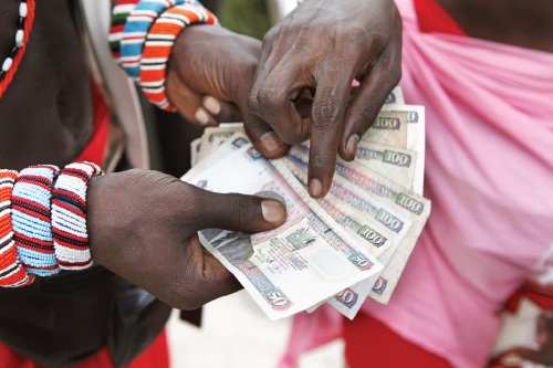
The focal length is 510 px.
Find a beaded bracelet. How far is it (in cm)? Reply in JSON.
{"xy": [34, 219], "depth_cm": 31.2}
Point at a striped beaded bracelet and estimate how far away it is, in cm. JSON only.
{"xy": [72, 216], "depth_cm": 31.8}
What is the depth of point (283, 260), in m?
0.40
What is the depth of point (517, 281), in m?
0.46
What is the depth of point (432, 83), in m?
0.46
